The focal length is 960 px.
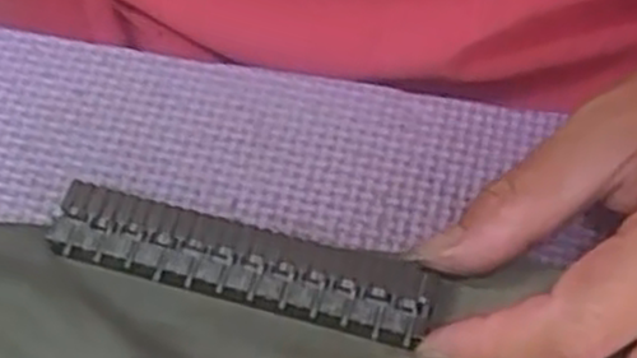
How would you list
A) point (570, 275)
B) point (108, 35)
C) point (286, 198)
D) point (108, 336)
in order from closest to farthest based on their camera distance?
point (570, 275) → point (108, 336) → point (286, 198) → point (108, 35)

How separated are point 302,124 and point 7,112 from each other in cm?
8.3

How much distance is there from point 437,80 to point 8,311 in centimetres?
13.5

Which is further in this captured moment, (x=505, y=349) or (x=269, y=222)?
(x=269, y=222)

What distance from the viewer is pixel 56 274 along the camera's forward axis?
0.247 meters

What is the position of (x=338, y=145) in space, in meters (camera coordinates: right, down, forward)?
(0.006, -0.009, 0.271)

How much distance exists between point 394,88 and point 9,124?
110mm

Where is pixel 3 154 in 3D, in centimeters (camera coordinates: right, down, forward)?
(-8.7, -0.7, 26.9)

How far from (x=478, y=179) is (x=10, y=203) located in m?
0.127

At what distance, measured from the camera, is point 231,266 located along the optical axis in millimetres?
240

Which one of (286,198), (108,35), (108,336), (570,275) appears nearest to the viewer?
(570,275)

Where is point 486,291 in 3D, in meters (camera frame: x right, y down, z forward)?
(0.044, 0.029, 0.247)

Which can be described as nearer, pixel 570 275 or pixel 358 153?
pixel 570 275

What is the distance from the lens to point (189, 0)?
0.343 metres

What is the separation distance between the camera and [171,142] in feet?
0.889

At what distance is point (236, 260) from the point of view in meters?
0.241

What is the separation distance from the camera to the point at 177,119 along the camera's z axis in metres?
0.275

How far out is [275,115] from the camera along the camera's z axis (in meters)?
0.275

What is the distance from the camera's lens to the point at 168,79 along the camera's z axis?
11.07 inches

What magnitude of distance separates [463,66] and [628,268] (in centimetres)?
10.2

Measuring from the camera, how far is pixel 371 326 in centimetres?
23.1

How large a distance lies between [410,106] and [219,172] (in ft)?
0.191
